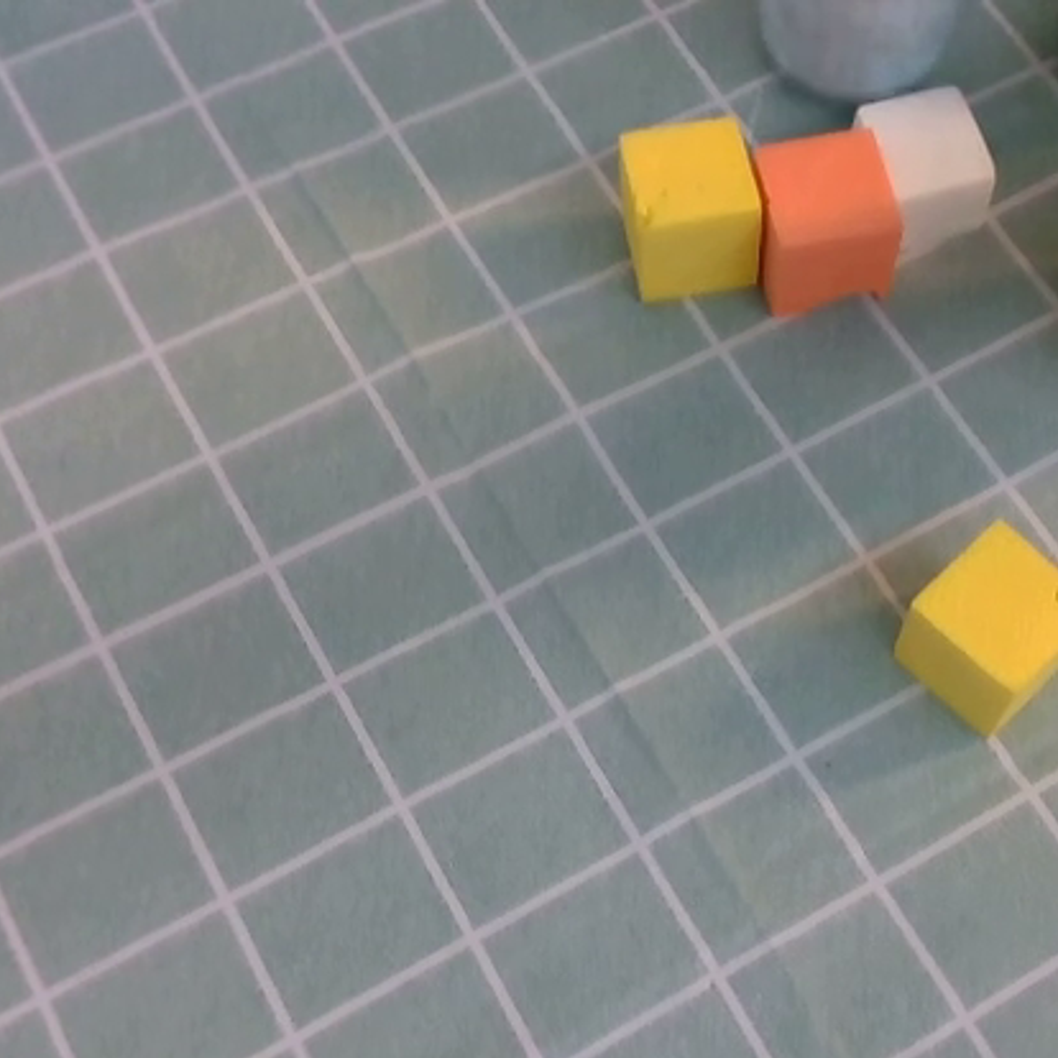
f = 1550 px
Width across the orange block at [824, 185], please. That'd be about 3.7 centimeters.
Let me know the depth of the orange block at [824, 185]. Estimated at 43.4 centimeters.
